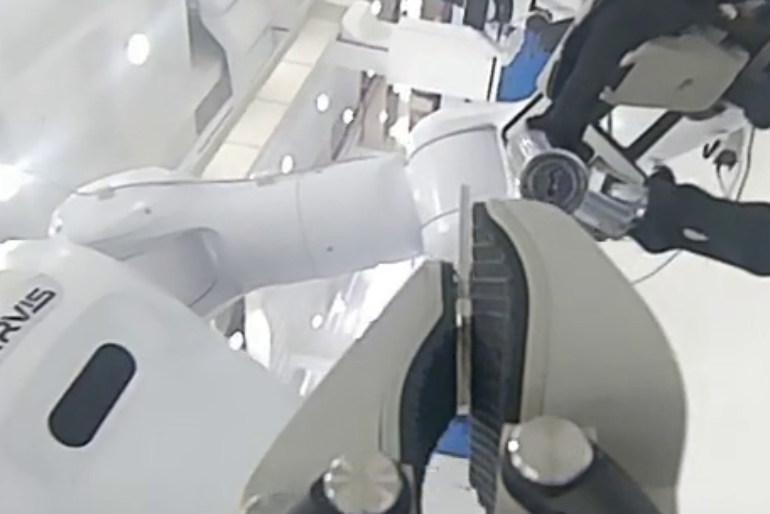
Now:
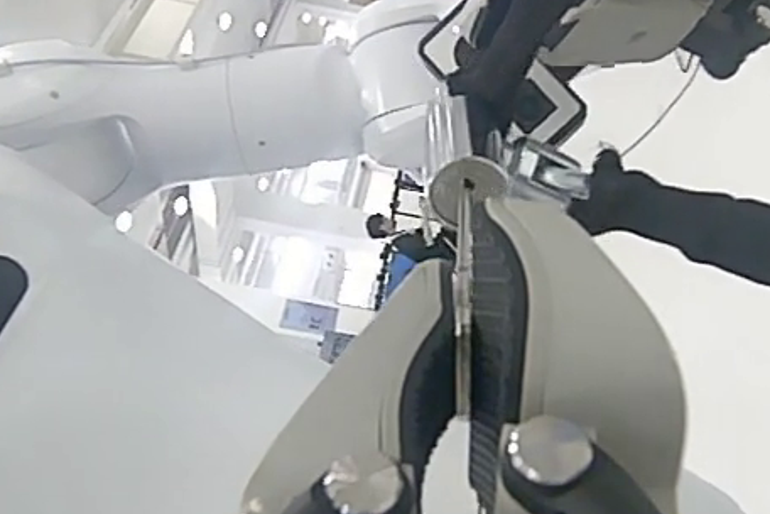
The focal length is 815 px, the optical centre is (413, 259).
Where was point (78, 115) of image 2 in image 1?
[168, 228]
